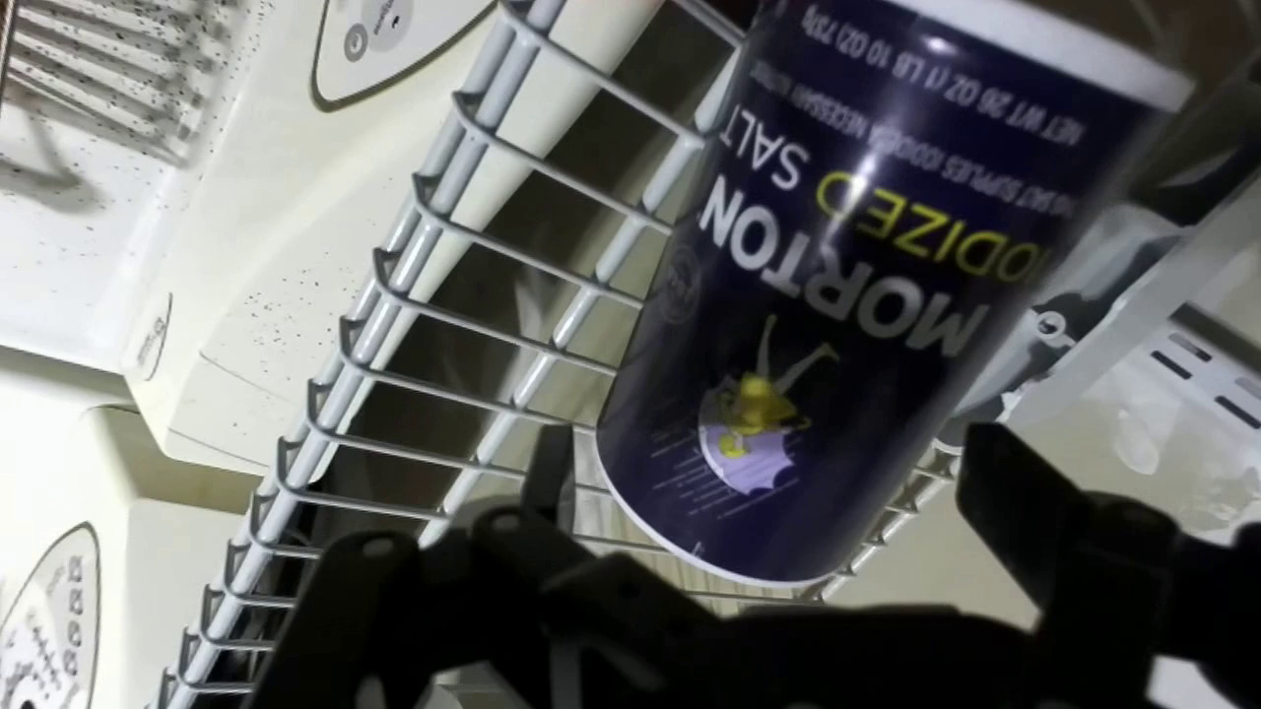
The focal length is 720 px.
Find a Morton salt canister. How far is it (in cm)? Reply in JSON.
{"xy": [939, 126], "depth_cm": 12.0}
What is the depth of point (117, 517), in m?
0.472
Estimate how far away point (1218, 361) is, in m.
0.299
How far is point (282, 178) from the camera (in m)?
0.395
